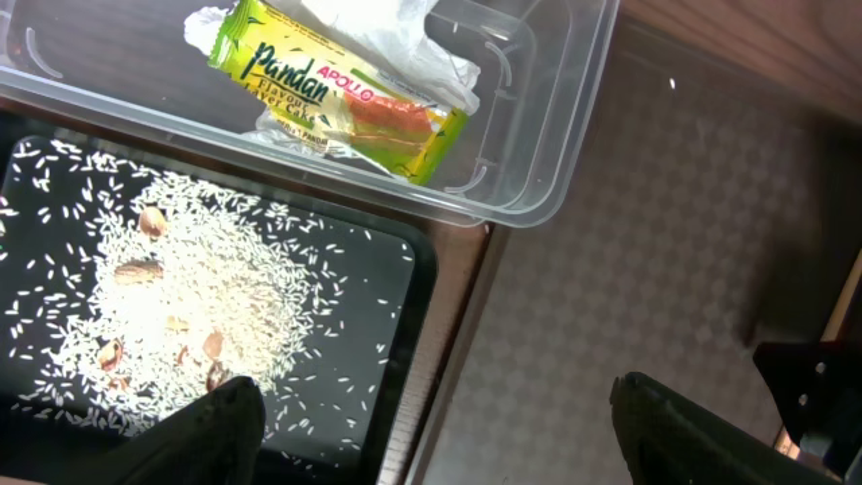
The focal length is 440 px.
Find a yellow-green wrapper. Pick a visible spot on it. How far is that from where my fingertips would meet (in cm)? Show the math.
Where the fingertips would meet: pixel (430, 398), depth ~ 9.5 cm
Yellow-green wrapper: pixel (340, 103), depth ~ 24.8 cm
Ahead = object depth - fingertip depth = 24.8 - 9.5 = 15.3 cm
Right of the fingertips ~ -5.3 cm
Down from the fingertips ~ -11.3 cm
Total distance = sqrt(ahead**2 + right**2 + down**2) = sqrt(15.3**2 + (-5.3)**2 + (-11.3)**2) = 19.7 cm
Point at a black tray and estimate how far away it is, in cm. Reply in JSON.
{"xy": [393, 278], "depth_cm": 28.9}
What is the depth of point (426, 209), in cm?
28.7
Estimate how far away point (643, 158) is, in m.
0.31
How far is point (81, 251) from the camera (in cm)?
26.4
